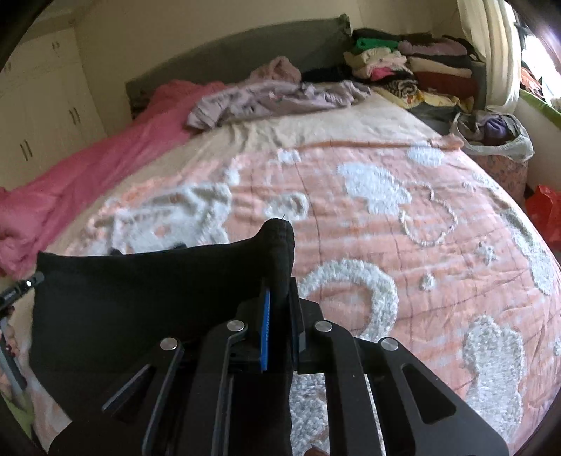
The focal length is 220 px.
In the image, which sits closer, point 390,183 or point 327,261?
point 327,261

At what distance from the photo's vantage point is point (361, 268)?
189mm

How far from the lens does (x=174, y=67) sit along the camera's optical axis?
134.0 cm

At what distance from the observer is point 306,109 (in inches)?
24.94

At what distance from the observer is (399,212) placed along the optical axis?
0.232m

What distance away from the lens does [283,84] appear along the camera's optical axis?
0.772 m

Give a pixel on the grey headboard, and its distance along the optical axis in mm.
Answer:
(245,56), 1289 mm

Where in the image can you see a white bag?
[491, 137]

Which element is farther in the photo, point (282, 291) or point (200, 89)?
point (200, 89)

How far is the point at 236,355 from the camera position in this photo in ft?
0.221

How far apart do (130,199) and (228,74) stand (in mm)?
1491

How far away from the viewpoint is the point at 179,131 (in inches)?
28.68

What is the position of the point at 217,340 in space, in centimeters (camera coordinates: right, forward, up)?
(-2.2, 6.9, -4.0)

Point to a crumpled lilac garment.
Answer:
(267, 98)

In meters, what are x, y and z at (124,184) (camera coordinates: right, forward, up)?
(-0.522, 0.581, 0.154)

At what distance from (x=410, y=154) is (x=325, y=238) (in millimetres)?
269

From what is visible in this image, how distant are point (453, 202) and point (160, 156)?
866mm

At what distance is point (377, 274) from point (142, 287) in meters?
0.214

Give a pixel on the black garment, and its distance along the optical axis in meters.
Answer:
(140, 291), 0.163 meters

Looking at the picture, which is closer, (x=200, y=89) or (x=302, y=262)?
(x=302, y=262)

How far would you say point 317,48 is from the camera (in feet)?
3.999
